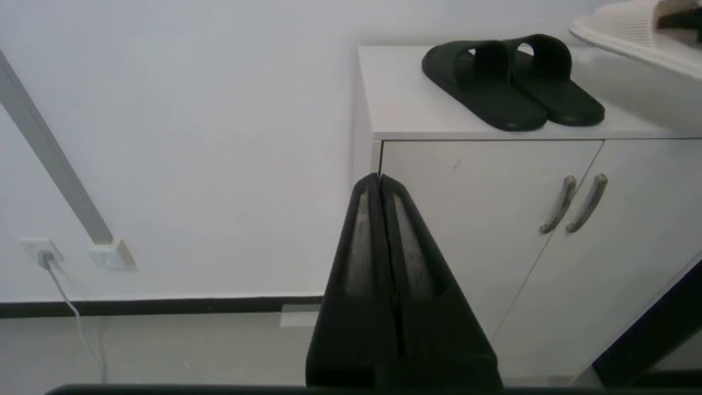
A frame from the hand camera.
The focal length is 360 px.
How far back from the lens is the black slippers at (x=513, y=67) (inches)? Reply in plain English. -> The distance from the camera to the black slippers at (x=513, y=67) is 15.6in.
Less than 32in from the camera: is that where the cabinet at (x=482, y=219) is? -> Yes
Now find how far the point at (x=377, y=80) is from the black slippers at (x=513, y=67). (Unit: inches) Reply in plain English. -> The black slippers at (x=513, y=67) and the point at (x=377, y=80) sit about 6.0in from each other.
